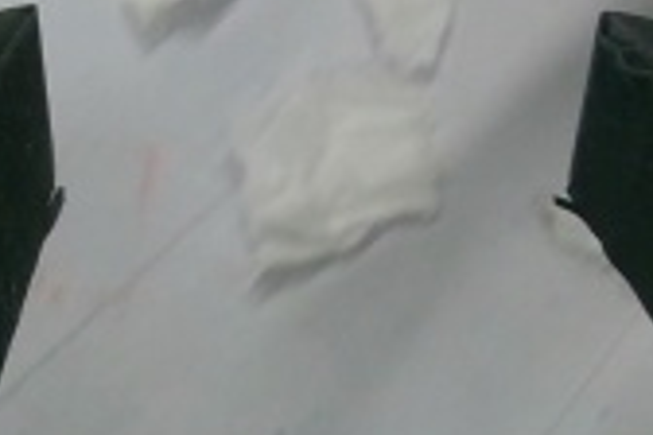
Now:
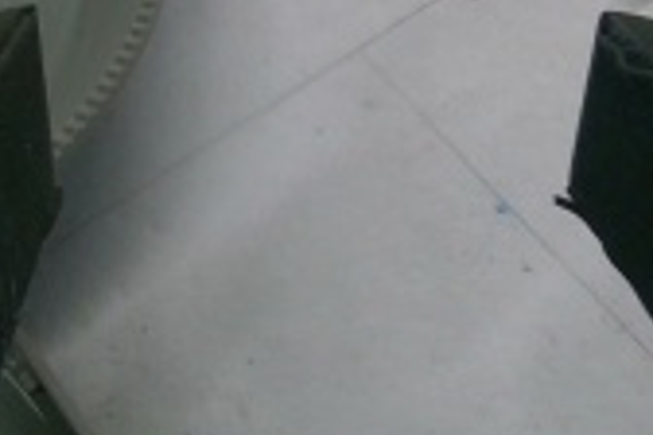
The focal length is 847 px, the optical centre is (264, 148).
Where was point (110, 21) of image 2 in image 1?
out of view
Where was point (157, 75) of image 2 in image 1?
out of view
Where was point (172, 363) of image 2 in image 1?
out of view
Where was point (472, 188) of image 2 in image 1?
out of view
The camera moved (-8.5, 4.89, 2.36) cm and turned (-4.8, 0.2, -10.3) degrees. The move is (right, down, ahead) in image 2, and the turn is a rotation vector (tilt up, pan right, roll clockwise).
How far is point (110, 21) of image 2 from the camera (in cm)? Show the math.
Match in image 1: out of view, so can't triangulate
Depth by eye ≈ 14.5 cm
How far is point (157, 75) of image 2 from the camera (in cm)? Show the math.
Match in image 1: out of view, so can't triangulate
Depth by eye ≈ 16.7 cm
